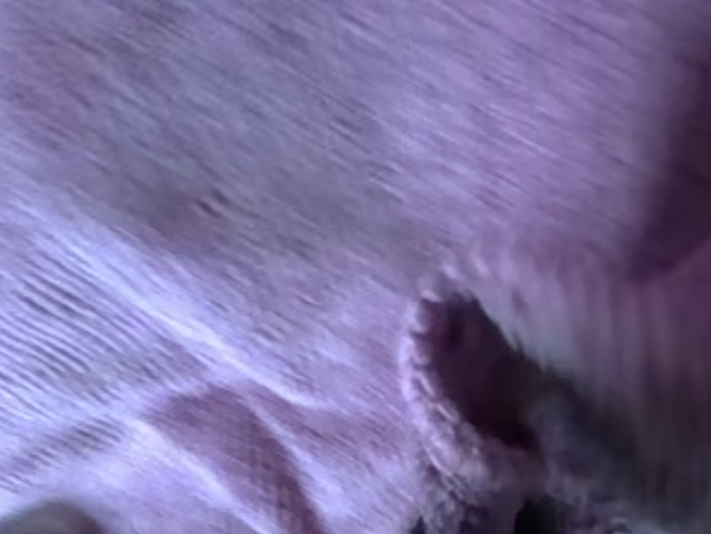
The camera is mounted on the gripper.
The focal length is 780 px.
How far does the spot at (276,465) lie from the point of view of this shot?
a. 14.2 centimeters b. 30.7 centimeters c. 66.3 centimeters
a
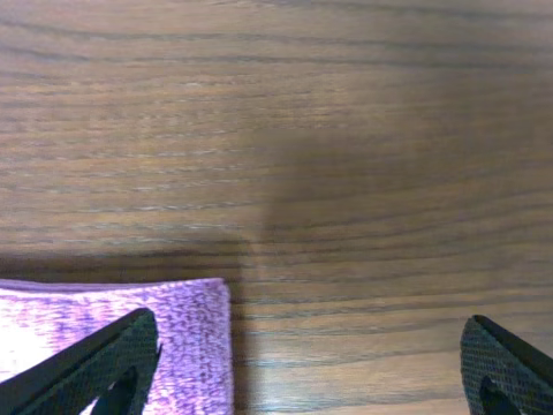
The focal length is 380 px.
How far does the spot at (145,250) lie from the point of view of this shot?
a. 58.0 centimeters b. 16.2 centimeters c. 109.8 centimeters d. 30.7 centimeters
b
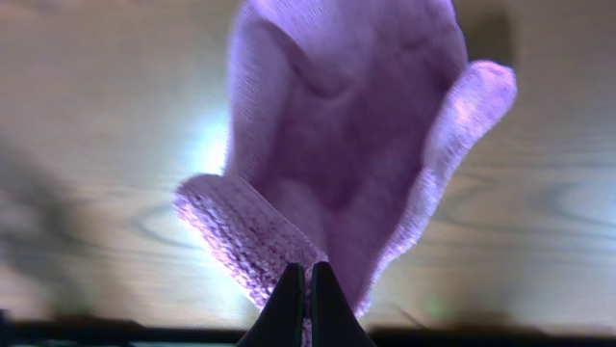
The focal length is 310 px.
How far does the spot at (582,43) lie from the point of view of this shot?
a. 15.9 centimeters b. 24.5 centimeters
b
